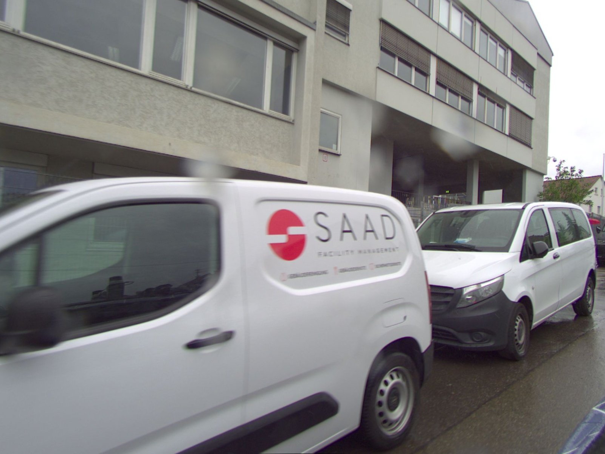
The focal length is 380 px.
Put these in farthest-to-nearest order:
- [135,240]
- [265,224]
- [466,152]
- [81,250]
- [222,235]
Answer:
[466,152] > [265,224] > [222,235] > [135,240] > [81,250]

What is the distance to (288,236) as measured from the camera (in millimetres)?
2013

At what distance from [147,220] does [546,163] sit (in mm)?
31479

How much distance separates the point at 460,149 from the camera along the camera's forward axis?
22.6 meters

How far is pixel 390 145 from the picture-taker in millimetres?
20745

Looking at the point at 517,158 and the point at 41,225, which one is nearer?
the point at 41,225

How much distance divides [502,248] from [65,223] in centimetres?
469

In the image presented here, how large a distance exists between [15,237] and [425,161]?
2700cm

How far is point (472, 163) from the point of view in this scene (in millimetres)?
24371

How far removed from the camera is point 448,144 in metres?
21.2

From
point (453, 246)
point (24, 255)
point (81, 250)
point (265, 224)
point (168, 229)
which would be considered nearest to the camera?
point (24, 255)

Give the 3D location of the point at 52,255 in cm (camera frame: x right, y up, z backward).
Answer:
(-92, -10, -138)

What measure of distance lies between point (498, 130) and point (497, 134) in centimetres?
44

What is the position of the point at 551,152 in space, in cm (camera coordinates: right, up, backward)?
(1841, 530, -2760)

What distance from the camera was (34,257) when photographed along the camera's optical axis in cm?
135

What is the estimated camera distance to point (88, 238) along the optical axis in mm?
1474

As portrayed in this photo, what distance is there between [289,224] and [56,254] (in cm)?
111

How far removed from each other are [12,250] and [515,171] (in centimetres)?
3196

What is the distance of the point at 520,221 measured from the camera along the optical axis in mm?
4796

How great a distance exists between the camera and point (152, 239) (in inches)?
63.9

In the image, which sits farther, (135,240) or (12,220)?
(135,240)

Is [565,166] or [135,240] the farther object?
[565,166]

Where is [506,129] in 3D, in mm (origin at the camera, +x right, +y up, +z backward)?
(12521, 5719, -22925)
